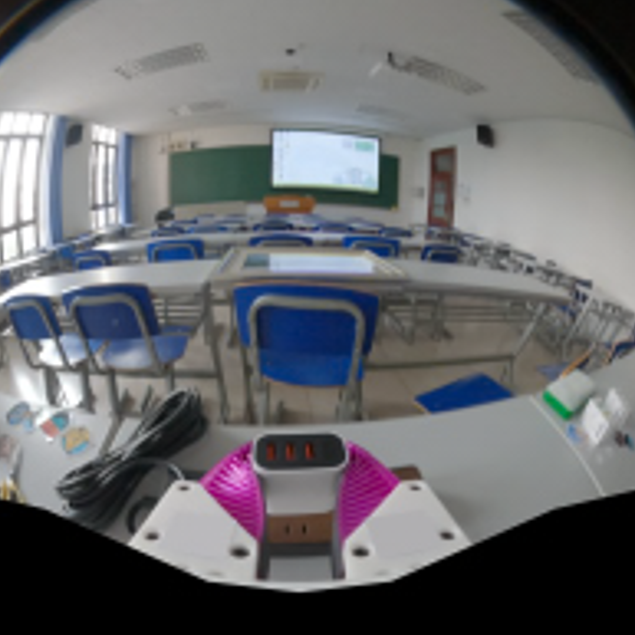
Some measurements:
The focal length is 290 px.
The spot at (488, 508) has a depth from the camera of 0.2 meters.
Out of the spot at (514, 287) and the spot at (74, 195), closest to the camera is the spot at (514, 287).
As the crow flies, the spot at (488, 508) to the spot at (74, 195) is 5.9 meters.
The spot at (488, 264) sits 4.1 meters from the camera.
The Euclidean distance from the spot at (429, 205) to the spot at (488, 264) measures 2.9 meters.
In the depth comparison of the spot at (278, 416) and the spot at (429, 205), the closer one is the spot at (278, 416).
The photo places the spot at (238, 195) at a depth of 5.9 meters.
